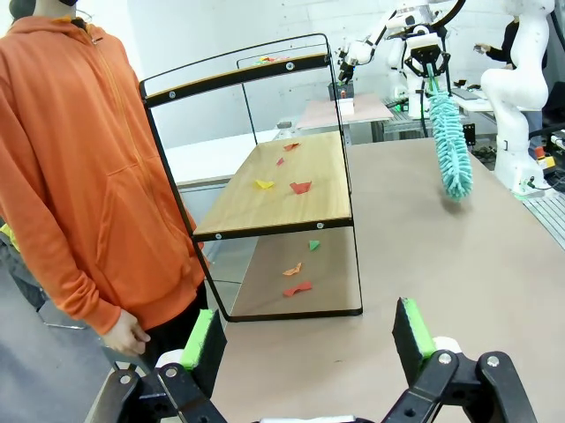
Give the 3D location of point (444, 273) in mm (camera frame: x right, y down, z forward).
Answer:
(259, 92, 463)

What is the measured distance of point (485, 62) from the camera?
2754 millimetres

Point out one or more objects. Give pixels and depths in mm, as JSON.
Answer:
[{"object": "shelf", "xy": [265, 210], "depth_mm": 413}]

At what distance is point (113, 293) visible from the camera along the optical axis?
1.863ft

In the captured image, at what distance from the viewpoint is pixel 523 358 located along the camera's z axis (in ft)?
0.946

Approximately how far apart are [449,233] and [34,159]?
75.3 centimetres

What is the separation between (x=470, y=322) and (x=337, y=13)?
3.362 m

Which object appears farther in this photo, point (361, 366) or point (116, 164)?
point (116, 164)

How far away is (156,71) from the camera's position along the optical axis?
1840mm

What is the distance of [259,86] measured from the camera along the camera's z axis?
10.983 ft

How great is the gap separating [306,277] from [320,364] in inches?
7.08

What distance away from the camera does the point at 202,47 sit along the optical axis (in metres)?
2.518

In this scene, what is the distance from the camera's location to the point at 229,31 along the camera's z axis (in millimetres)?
3031

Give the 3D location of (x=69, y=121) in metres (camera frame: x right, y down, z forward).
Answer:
(-0.364, -0.162, 0.443)

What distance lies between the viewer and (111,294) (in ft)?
1.851

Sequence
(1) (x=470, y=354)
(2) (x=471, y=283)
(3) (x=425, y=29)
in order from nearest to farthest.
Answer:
(1) (x=470, y=354)
(2) (x=471, y=283)
(3) (x=425, y=29)

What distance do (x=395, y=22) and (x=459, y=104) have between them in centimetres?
151.6
